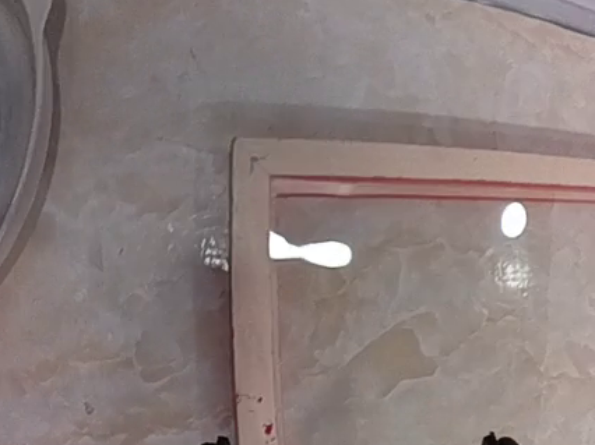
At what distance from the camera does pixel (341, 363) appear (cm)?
20.8 centimetres
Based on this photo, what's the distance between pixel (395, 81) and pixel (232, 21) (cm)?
8.4 centimetres
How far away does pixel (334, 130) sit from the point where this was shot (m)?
0.222 metres
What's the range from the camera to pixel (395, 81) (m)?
0.231 metres
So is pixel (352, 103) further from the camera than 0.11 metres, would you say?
Yep
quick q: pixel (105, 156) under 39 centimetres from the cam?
Yep
